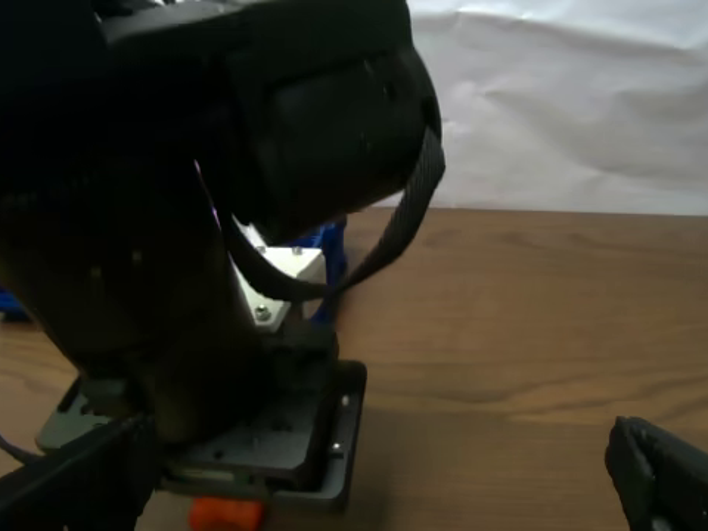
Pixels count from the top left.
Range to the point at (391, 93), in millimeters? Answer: Estimated at 130 mm.
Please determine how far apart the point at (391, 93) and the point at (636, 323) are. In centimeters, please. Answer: It's about 36.1 cm.
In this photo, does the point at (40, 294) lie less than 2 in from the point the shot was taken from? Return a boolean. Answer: false
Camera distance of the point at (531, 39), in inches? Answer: The depth is 19.9 in.
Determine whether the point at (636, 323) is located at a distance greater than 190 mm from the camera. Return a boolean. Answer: true
